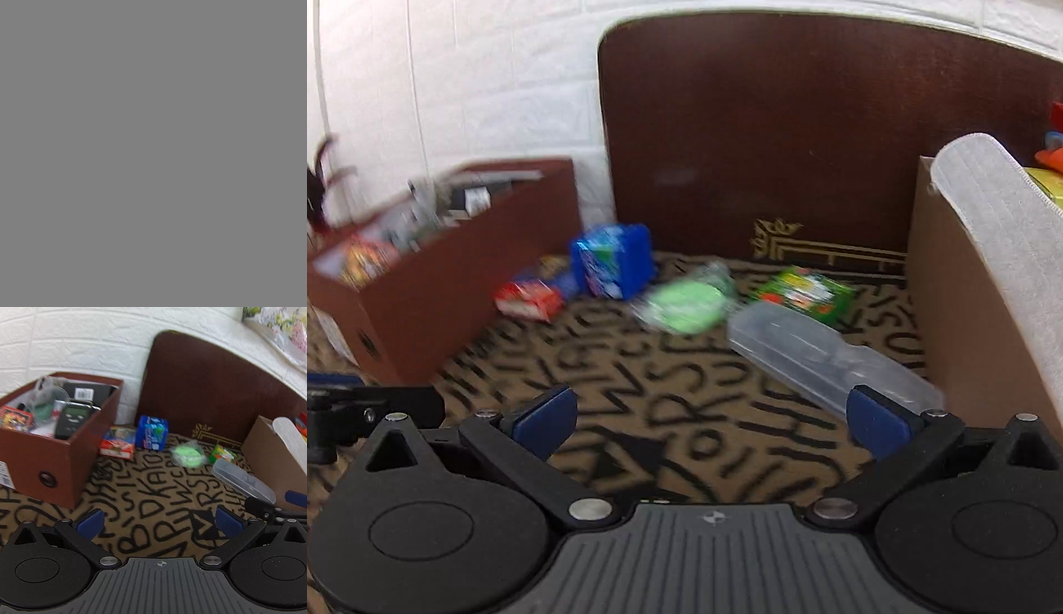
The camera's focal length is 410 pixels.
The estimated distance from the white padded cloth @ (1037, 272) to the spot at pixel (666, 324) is 25 centimeters.
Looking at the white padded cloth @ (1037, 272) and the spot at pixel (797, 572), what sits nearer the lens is the spot at pixel (797, 572).
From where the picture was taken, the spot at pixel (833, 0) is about 28 centimeters away.
